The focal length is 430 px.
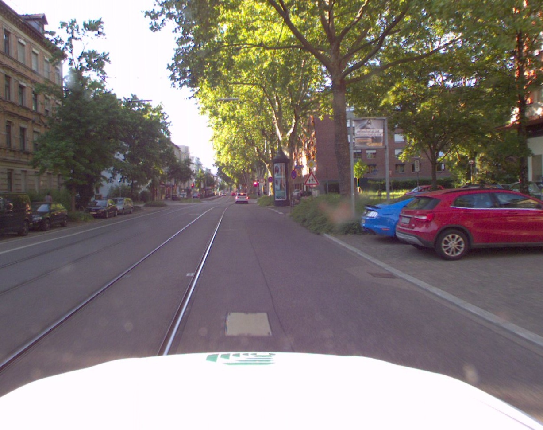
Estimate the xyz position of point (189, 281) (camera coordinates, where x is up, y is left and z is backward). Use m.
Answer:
(-1.10, 1.42, -7.20)

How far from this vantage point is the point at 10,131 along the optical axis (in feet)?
98.2

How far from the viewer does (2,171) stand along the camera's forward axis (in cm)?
2851

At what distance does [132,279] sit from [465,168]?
1906 inches

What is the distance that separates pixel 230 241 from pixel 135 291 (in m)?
6.79

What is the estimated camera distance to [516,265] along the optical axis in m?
8.87

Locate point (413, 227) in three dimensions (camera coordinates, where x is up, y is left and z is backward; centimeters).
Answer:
(-26, -311, -995)

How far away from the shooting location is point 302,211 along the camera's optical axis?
67.1 ft

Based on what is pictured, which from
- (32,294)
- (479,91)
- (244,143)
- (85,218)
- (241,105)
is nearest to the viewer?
(32,294)

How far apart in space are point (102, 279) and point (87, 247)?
529 cm

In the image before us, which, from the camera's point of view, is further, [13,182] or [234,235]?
[13,182]

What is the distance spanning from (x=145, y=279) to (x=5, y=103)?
28.6 meters

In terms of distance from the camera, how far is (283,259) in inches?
381

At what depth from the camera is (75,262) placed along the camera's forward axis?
954cm

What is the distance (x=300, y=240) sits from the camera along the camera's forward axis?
13591mm

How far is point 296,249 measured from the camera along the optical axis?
1160 cm

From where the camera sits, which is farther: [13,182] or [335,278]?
[13,182]

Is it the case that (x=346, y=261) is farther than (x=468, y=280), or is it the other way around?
(x=346, y=261)

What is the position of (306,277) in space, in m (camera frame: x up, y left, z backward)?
(-1.09, -0.57, -7.82)

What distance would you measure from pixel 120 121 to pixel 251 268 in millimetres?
21498

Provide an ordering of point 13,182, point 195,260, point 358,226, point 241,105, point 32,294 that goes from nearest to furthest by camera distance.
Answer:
point 32,294 < point 195,260 < point 358,226 < point 13,182 < point 241,105

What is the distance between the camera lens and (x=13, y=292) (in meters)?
6.58

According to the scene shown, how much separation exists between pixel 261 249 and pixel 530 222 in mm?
6032
